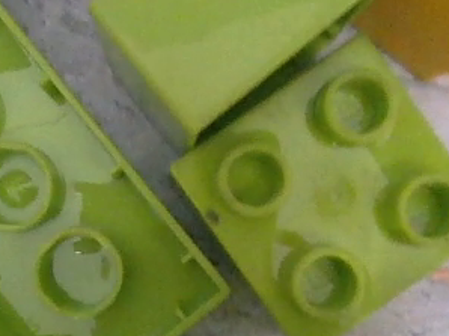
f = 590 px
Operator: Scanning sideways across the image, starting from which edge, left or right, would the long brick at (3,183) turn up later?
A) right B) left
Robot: A
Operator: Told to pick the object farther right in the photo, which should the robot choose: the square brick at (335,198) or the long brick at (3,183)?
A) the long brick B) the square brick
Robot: B
